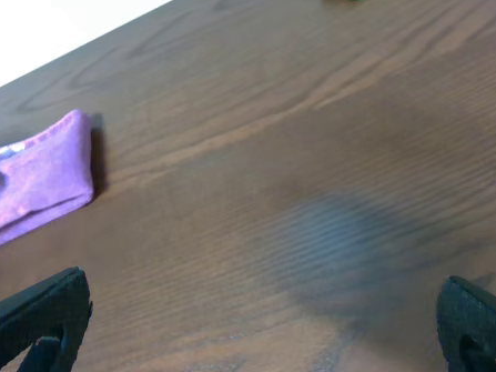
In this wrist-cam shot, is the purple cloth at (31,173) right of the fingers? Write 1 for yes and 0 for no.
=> 0
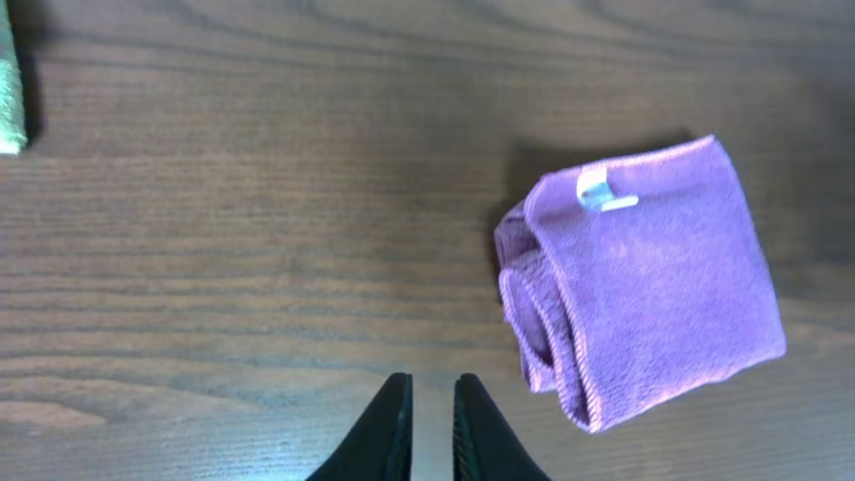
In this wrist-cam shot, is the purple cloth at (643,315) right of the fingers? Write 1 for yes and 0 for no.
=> 1
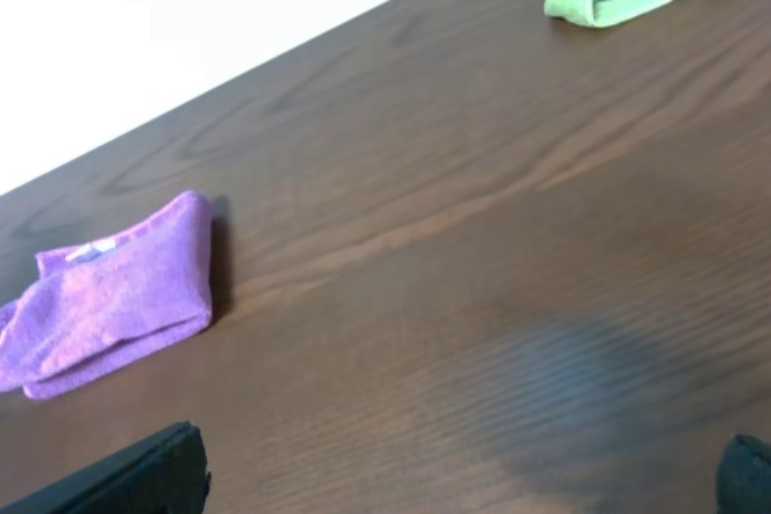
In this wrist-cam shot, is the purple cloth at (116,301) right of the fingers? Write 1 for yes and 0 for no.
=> 0
